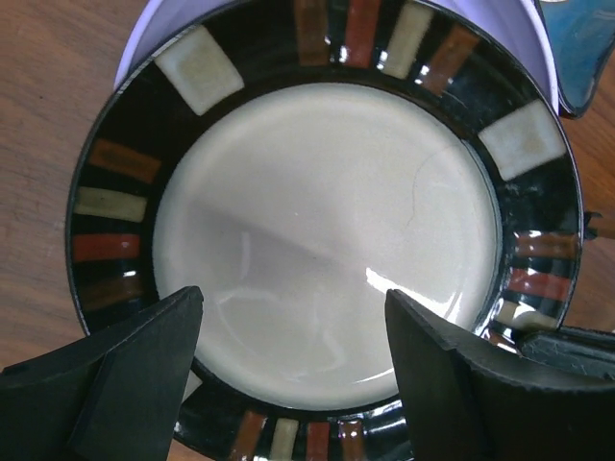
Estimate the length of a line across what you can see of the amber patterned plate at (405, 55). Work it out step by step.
Physical size ≈ 21.3 cm
Opposite edges: (66, 230), (581, 230)
Apparent size = 581 − 66 = 515 px
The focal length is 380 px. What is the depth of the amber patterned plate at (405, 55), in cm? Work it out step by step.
Depth = focal length × physical size / apparent size = 380 × 21.3 / 515 = 15.7 cm
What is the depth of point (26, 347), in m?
0.190
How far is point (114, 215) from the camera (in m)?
0.153
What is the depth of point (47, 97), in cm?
17.0
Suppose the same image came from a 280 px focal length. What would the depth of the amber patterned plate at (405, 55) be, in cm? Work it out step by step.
Depth = focal length × physical size / apparent size = 280 × 21.3 / 515 = 11.6 cm
